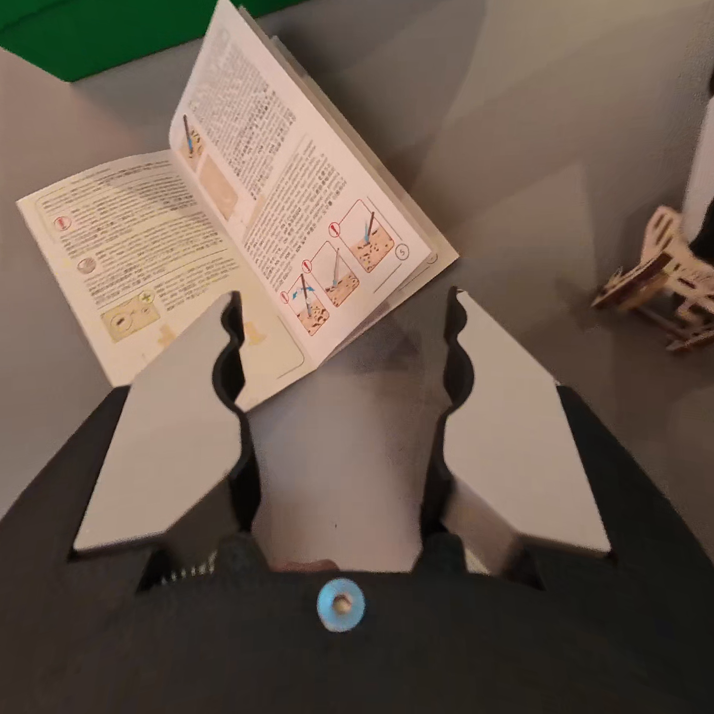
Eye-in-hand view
(1) Estimate the camera's range to point x=349, y=324. Answer in a sentence.
Solution: The picture puts point x=349, y=324 at a depth of 17.8 centimeters.
(2) In terms of distance to the camera, which is greater: point x=17, y=125 or the open instruction booklet at x=230, y=228? Answer in a sentence.
Solution: Of point x=17, y=125 and the open instruction booklet at x=230, y=228, the more remote from the camera is point x=17, y=125.
(3) What is the depth value of point x=434, y=88? Answer in a sentence.
Solution: Point x=434, y=88 sits 18.4 centimeters from the camera.
(4) Which is the more distant of point x=370, y=156 and point x=155, y=513? Answer in a sentence.
Solution: For point x=370, y=156 versus point x=155, y=513, the deeper object is point x=370, y=156.
(5) What's the length of the vector from the open instruction booklet at x=230, y=228 to point x=108, y=106? Reply in plain English.
Solution: Straight-line distance, the open instruction booklet at x=230, y=228 to point x=108, y=106: 13.6 centimeters.
(6) Let me know the depth of point x=277, y=80. Answer in a sentence.
Solution: The picture puts point x=277, y=80 at a depth of 16.3 centimeters.
(7) Quick check: how far is point x=155, y=513 from point x=434, y=88? Answer in a sentence.
Solution: The vector from point x=155, y=513 to point x=434, y=88 has a length of 20.9 centimeters.
(8) Depth to point x=108, y=106, please. Answer in a sentence.
Solution: The range from the camera to point x=108, y=106 is 24.2 centimeters.
